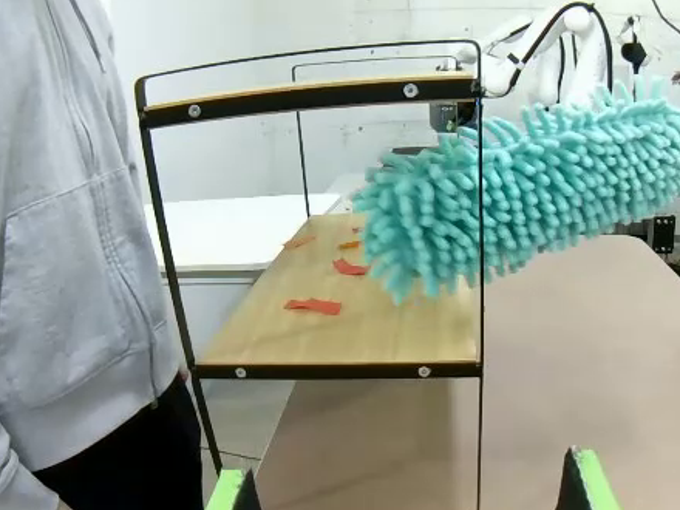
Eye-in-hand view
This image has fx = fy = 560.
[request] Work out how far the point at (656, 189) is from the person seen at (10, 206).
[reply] 54.1 centimetres.
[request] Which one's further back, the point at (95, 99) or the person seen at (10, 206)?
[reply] The point at (95, 99).
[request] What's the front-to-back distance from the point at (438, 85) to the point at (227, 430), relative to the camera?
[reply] 174.3 centimetres.
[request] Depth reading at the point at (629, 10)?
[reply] 310.0 centimetres.
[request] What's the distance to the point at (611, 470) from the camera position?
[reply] 44.5 centimetres.
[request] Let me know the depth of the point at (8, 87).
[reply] 42.8 centimetres.
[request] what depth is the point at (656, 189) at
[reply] 37.9 centimetres.
